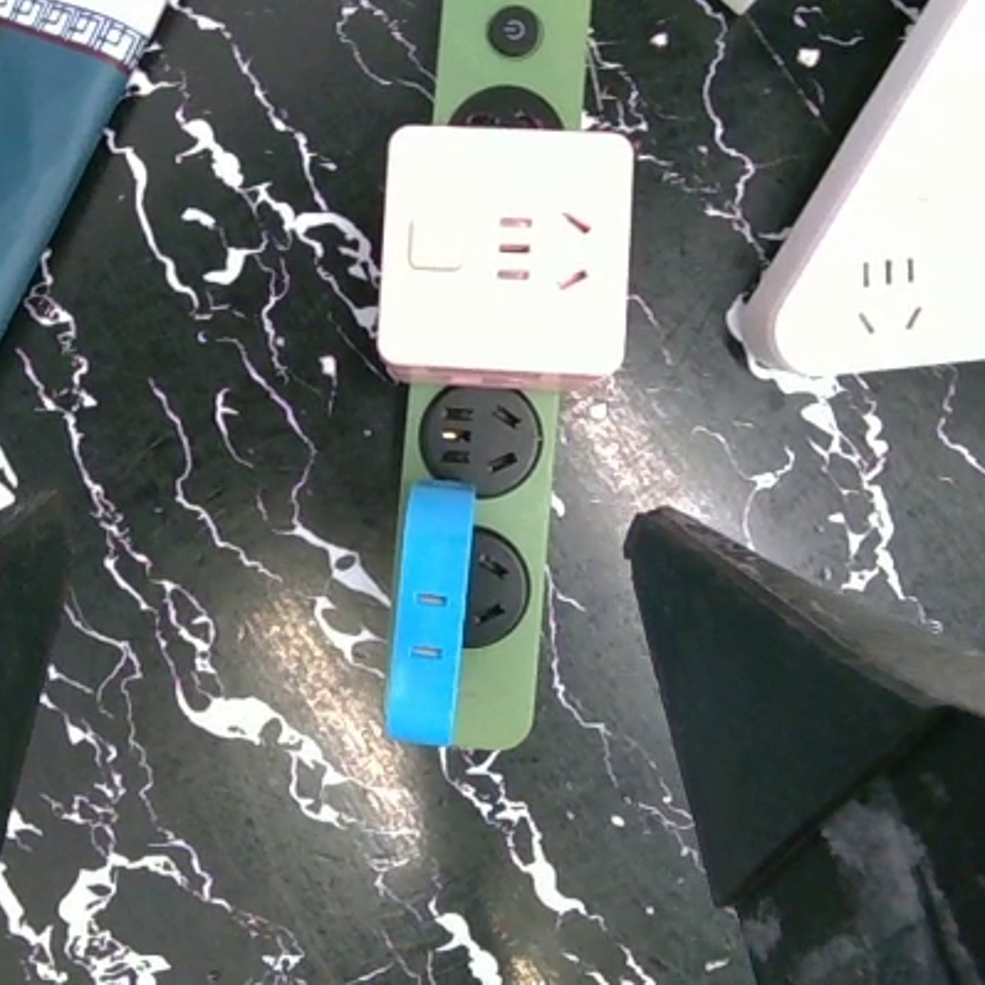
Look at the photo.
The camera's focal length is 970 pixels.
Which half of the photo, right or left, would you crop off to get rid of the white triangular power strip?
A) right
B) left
A
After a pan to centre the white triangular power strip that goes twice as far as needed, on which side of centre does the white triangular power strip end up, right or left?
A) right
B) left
B
